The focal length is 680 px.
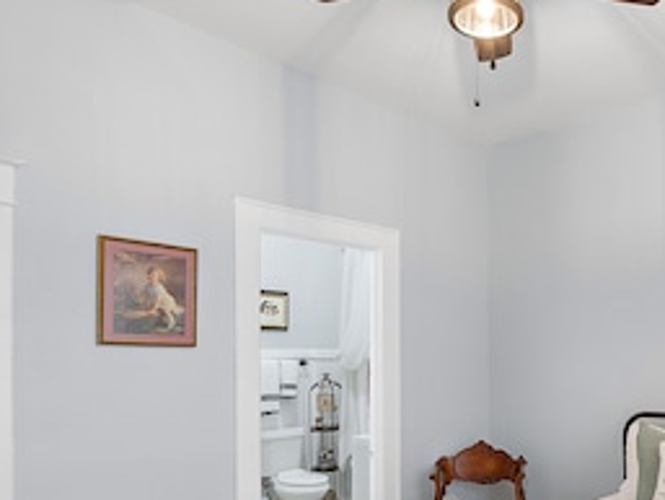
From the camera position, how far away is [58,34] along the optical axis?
328cm

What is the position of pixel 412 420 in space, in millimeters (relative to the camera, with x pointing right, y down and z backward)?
(505, 1060, -4135)

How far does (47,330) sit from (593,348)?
277cm

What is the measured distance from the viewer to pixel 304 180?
389 cm

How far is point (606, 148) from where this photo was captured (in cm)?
395

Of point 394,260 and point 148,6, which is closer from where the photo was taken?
point 148,6

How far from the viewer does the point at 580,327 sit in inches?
155

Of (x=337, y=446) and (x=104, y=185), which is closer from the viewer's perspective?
(x=104, y=185)

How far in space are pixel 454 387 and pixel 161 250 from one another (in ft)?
6.54

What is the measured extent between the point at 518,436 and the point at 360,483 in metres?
1.09

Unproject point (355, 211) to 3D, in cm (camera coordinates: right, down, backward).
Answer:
(17, -21, -406)

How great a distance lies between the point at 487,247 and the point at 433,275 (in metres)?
0.55

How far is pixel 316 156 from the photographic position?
3.96 metres

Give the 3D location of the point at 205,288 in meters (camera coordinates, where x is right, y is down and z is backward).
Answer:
(-0.54, 0.20, -3.51)

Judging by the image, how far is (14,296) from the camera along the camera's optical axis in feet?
9.98

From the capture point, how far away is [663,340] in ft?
11.4

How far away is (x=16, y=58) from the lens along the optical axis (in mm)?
3180

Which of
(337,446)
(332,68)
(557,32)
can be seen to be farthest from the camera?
(337,446)

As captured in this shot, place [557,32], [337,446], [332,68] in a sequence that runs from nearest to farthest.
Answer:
[557,32] → [332,68] → [337,446]

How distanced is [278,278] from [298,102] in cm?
278

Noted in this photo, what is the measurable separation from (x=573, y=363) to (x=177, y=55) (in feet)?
8.79

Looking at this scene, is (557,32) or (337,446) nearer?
(557,32)

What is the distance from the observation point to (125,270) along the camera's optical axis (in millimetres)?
3296
